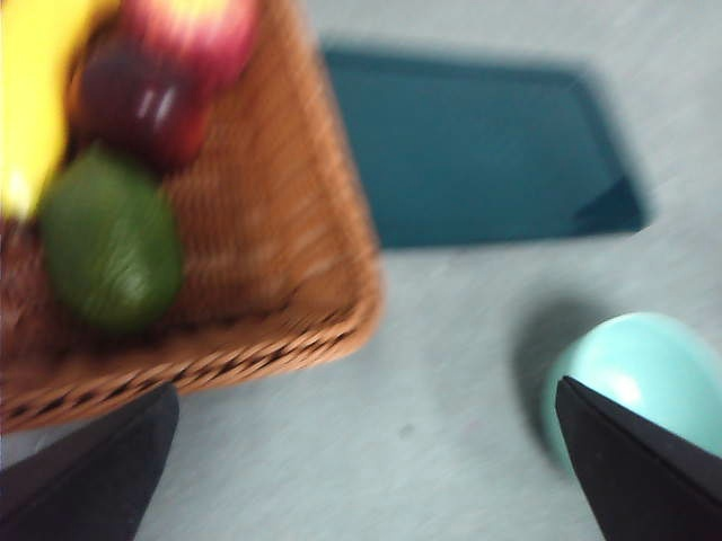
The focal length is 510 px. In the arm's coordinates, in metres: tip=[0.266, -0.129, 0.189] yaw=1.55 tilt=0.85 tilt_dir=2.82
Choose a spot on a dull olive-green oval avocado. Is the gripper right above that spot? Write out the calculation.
Dull olive-green oval avocado: at (111, 239)
Where the gripper would land: (269, 458)
Gap right in the image ~ -0.084 m
Gap up in the image ~ 0.083 m
Image right, in the arm's axes = (cos(yaw), sin(yaw)) = (cos(1.55), sin(1.55)) = (0.021, 1.000)
Image up, in the arm's axes = (-sin(yaw), cos(yaw)) = (-1.000, 0.021)
Move = gap right * image right + gap up * image up = -0.084 * (0.021, 1.000) + 0.083 * (-1.000, 0.021) = (-0.085, -0.082) m
Target = tip + move = (0.266, -0.129) + (-0.085, -0.082) = (0.181, -0.211) m
Length of the move = sqrt((-0.085)**2 + (-0.082)**2) = 0.118 m
Lined up (within 0.02 m)? 0.118 >= 0.02, so no
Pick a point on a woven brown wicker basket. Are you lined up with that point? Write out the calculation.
Woven brown wicker basket: at (283, 327)
Where the gripper would land: (269, 458)
Gap right in the image ~ -0.003 m
Gap up in the image ~ 0.058 m
Image right, in the arm's axes = (cos(yaw), sin(yaw)) = (cos(1.55), sin(1.55)) = (0.021, 1.000)
Image up, in the arm's axes = (-sin(yaw), cos(yaw)) = (-1.000, 0.021)
Move = gap right * image right + gap up * image up = -0.003 * (0.021, 1.000) + 0.058 * (-1.000, 0.021) = (-0.058, -0.002) m
Target = tip + move = (0.266, -0.129) + (-0.058, -0.002) = (0.208, -0.131) m
Length of the move = sqrt((-0.058)**2 + (-0.002)**2) = 0.058 m
Lined up (within 0.02 m)? 0.058 >= 0.02, so no
